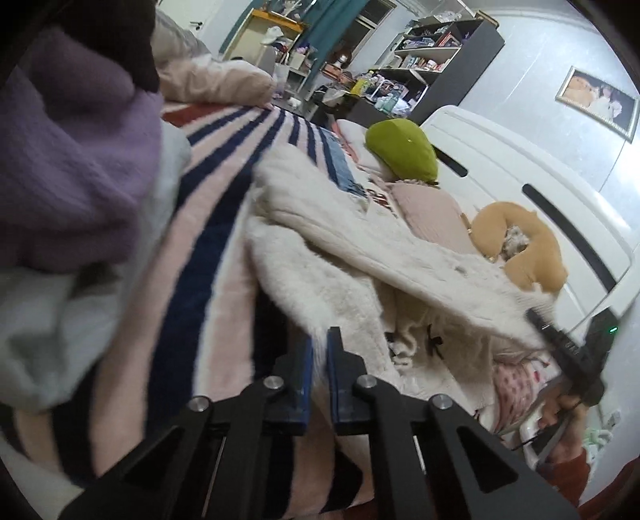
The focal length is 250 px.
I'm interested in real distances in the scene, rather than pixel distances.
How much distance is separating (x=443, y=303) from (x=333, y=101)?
1.87 metres

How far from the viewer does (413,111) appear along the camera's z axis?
1294 mm

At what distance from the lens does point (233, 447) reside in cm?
4.8

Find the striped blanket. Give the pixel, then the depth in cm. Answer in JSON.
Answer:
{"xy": [208, 224], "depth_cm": 25.5}

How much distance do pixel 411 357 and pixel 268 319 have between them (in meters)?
0.15

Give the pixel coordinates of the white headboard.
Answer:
(520, 168)

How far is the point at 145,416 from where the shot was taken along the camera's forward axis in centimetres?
10.2

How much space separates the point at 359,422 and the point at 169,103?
0.76m

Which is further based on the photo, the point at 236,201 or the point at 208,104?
the point at 208,104

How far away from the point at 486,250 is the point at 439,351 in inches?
21.72

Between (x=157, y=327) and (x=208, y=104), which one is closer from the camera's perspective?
(x=157, y=327)

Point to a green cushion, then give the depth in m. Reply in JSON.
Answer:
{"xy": [400, 150], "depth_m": 0.827}

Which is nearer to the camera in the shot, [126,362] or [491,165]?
[126,362]

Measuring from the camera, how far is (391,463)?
0.04 metres

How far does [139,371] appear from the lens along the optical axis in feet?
0.39

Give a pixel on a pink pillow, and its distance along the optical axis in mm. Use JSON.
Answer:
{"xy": [432, 216], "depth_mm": 649}

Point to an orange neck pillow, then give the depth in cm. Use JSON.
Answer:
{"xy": [524, 248], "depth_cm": 57.8}

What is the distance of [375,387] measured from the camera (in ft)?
0.24

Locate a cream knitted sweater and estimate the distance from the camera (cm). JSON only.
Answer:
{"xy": [320, 276], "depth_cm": 17.0}

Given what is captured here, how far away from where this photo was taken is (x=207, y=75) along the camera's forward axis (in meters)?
0.51

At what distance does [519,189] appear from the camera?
689mm

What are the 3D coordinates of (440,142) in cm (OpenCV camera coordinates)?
(69.9, -73.0, 114.3)

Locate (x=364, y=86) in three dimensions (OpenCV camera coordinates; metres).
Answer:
(0.337, -1.363, 1.422)
